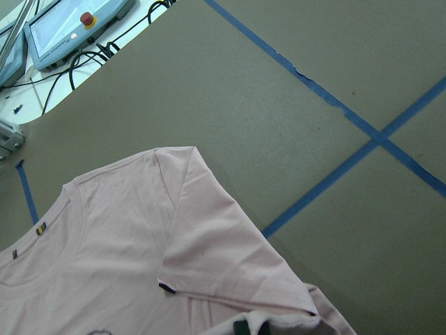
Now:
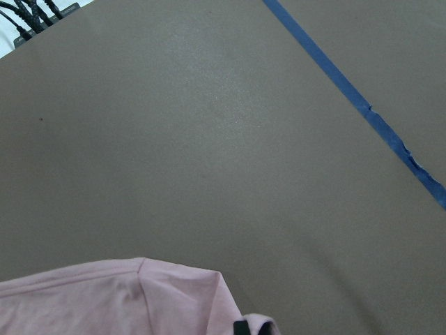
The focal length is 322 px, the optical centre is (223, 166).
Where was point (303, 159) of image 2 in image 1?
[239, 84]
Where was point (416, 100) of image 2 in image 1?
[301, 41]
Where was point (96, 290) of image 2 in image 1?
[136, 166]
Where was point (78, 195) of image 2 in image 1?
[128, 126]
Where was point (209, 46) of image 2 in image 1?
[192, 43]
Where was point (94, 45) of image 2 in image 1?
[136, 57]
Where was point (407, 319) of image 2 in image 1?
[291, 148]
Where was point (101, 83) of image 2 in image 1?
[139, 73]
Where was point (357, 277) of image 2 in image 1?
[265, 134]
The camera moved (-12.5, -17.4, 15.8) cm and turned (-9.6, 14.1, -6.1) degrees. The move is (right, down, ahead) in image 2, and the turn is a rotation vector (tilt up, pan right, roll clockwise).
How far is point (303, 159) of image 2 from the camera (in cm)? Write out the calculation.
In image 1: (239, 84)
Lens distortion: small
Corrected for the turn = (239, 84) rotated by (9.6, -14.1, 6.1) degrees = (170, 19)
Shift in y = 19 - 159 = -140 px
Pixels from centre = 19 - 166 = -147 px
Depth = (focal length * move down - pixels from centre * move ahead) / shift = (322 * (-17.4) - (-147) * 15.8) / (-140) = (-5602.8 - (-2322.6)) / (-140) = -3280.2 / (-140) = 23.4 cm
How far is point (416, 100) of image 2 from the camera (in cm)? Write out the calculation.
In image 1: (301, 41)
Lens distortion: small
Corrected for the turn = (301, 41) rotated by (9.6, -14.1, 6.1) degrees = (239, -15)
Shift in x = 239 - 416 = -177 px
Pixels from centre = 239 - 223 = 16 px
Depth = (focal length * move right - pixels from centre * move ahead) / shift = (322 * (-12.5) - 16 * 15.8) / (-177) = (-4025 - 252.8) / (-177) = -4277.8 / (-177) = 24.2 cm
